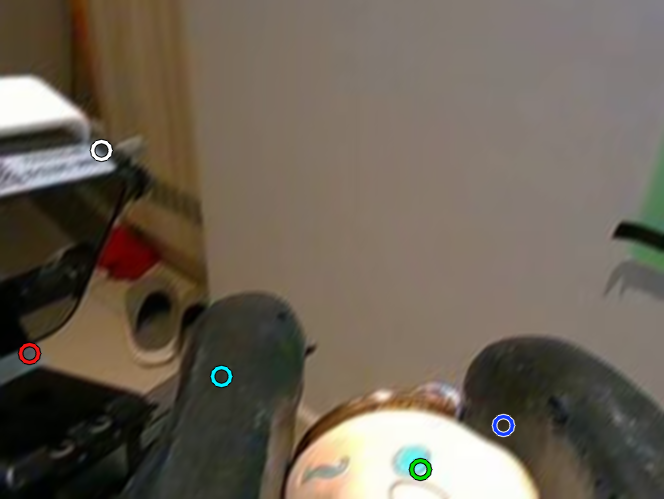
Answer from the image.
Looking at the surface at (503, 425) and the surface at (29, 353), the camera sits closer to the surface at (503, 425).
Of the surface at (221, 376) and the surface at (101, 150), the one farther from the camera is the surface at (101, 150).
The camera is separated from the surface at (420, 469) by 78 millimeters.
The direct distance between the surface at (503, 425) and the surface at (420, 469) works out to 15 millimeters.
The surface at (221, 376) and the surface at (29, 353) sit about 91 millimeters from each other.
